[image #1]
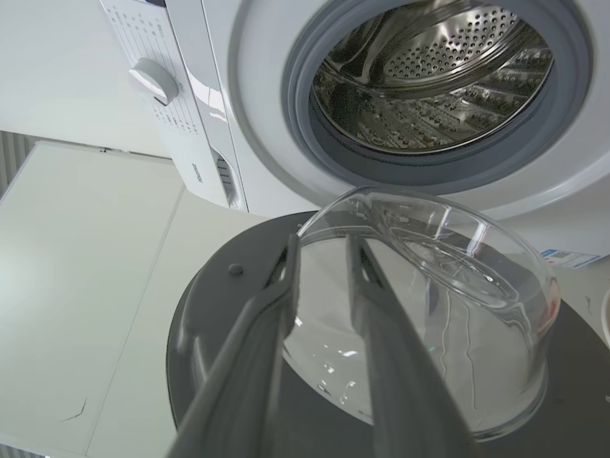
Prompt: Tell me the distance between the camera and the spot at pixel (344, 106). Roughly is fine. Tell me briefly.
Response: About 64 centimetres.

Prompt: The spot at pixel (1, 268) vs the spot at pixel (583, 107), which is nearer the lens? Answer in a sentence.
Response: The spot at pixel (583, 107) sits closer.

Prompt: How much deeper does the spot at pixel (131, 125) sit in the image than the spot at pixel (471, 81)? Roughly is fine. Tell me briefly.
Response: About 64 centimetres.

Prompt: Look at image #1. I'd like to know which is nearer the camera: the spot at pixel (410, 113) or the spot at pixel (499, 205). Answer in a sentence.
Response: The spot at pixel (499, 205) is closest.

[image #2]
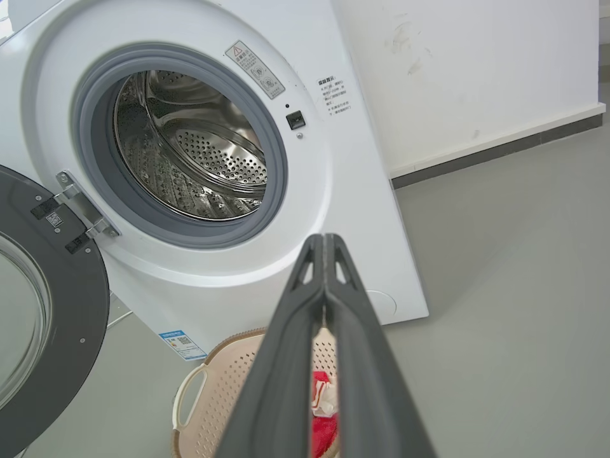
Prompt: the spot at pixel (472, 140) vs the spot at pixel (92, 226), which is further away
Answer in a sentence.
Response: The spot at pixel (472, 140) is further.

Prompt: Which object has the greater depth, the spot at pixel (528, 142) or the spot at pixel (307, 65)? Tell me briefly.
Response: The spot at pixel (528, 142), I'd say.

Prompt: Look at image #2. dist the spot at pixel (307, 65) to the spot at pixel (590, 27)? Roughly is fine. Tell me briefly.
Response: Roughly 95 centimetres in a straight line.

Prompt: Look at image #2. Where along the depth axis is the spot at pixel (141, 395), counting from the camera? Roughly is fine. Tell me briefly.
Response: Somewhere near 83 centimetres.

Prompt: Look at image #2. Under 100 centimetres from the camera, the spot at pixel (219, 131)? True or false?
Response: true

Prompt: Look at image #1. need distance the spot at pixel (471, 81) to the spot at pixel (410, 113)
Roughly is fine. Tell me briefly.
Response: 13 centimetres or so.

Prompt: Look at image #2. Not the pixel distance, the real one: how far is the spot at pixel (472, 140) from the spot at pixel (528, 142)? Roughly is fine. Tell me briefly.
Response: Looks like 18 centimetres.

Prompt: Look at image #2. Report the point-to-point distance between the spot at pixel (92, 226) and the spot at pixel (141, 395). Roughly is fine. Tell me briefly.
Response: Close to 52 centimetres.

